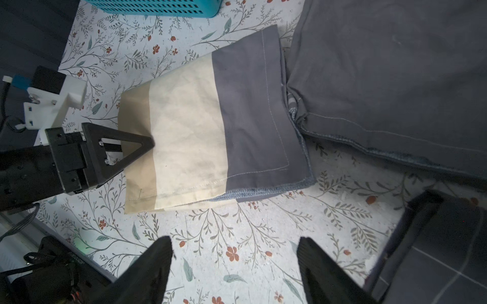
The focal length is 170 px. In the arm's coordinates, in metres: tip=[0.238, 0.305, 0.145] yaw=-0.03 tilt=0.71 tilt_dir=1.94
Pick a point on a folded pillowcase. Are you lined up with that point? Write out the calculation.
Folded pillowcase: at (197, 131)
Where the gripper would land if lowered straight down: (271, 211)
Error right in the image ≈ -0.092 m
Error up in the image ≈ 0.096 m
Image right, in the arm's axes = (cos(yaw), sin(yaw)) = (cos(-0.03), sin(-0.03)) = (1.000, -0.030)
Image up, in the arm's axes = (-sin(yaw), cos(yaw)) = (0.030, 1.000)
Move = error right × image right + error up × image up = -0.092 × (1.000, -0.030) + 0.096 × (0.030, 1.000) = (-0.089, 0.099) m
New position = tip + move = (0.238, 0.305) + (-0.089, 0.099) = (0.149, 0.404) m
Length of the move = √((-0.089)² + 0.099²) = 0.133 m
Lined up (within 0.02 m)? 0.133 ≥ 0.02, so no
